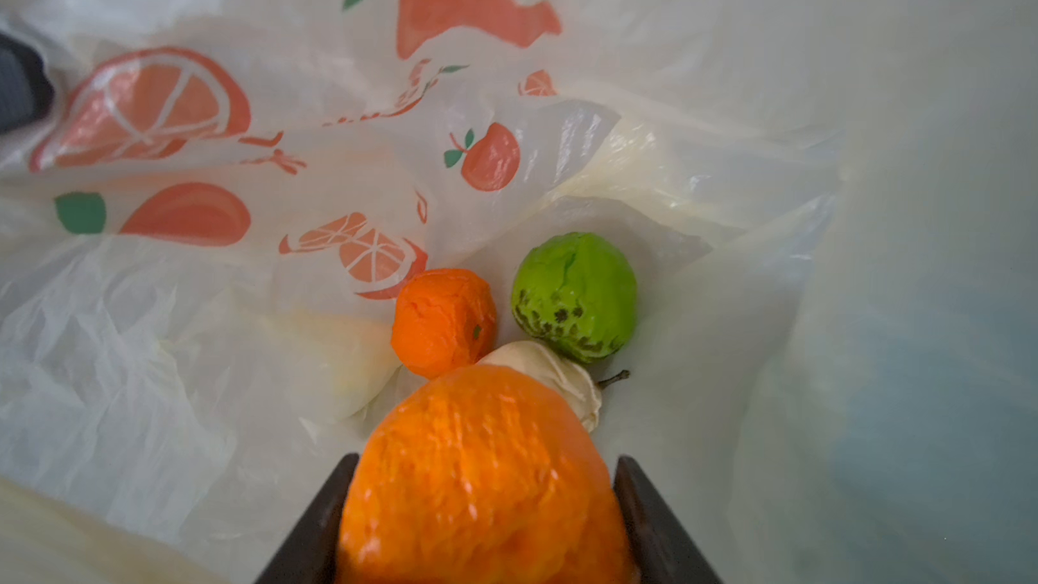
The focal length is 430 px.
Between the orange fruit at 481,502 and the bumpy green ball, the more distant from the lens is the bumpy green ball.
Width-wise, the bumpy green ball comes in at 7.1 centimetres.
